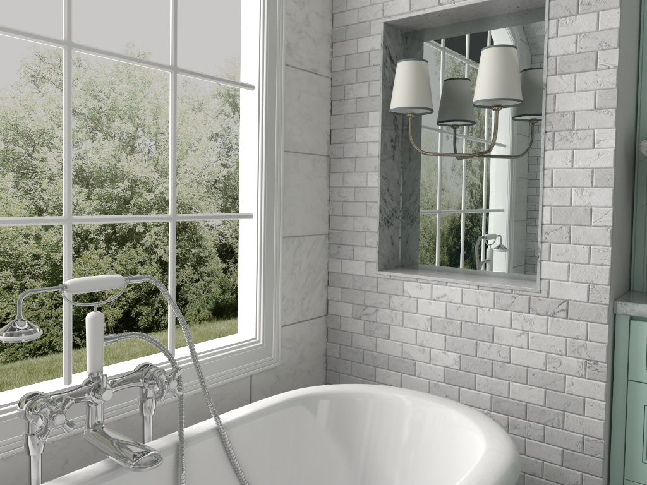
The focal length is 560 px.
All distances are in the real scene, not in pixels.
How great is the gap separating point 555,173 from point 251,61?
1250 millimetres

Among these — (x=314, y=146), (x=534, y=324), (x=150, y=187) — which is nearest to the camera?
(x=534, y=324)

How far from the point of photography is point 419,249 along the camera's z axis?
8.38 feet

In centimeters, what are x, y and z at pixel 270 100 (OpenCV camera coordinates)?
(-22, -48, 229)

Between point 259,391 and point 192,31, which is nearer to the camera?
point 259,391

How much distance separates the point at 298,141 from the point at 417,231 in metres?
0.68

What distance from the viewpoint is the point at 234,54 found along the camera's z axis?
8945 millimetres

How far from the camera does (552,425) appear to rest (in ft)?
6.67

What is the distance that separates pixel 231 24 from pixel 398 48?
6972mm

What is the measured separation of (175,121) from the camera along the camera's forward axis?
6.45ft

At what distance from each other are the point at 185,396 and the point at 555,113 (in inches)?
65.6

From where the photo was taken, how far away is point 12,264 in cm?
639

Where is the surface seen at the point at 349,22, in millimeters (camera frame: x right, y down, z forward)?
(119, -894, 2544)

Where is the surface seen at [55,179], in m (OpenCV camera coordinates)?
(-3.23, -0.48, 6.74)

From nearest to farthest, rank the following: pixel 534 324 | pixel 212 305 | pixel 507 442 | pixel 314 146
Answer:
pixel 507 442
pixel 534 324
pixel 314 146
pixel 212 305

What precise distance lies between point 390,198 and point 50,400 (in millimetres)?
1595

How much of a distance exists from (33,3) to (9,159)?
1836mm

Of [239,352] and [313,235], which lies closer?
[239,352]

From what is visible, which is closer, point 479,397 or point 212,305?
point 479,397

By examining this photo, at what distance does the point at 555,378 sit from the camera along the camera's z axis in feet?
6.64

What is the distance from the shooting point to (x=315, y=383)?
8.55ft

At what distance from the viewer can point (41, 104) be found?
259 inches

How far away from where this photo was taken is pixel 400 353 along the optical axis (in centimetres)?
242
